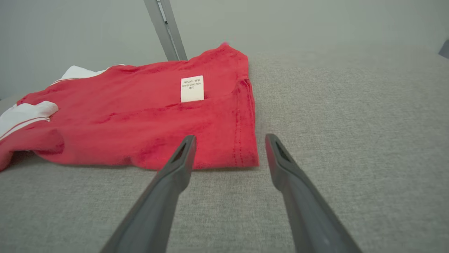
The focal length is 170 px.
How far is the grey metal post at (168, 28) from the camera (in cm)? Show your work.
Actual size: about 7.8 cm
Edge pixels: (156, 32), (177, 26)
Size in pixels = sqrt((177 - 156)^2 + (32 - 26)^2) = 22 px
Distance = focal length * actual size / size in pixels = 170 * 7.8 / 22 = 60.3 cm
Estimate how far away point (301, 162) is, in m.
0.139
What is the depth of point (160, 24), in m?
0.581
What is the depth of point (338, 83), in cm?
20.9
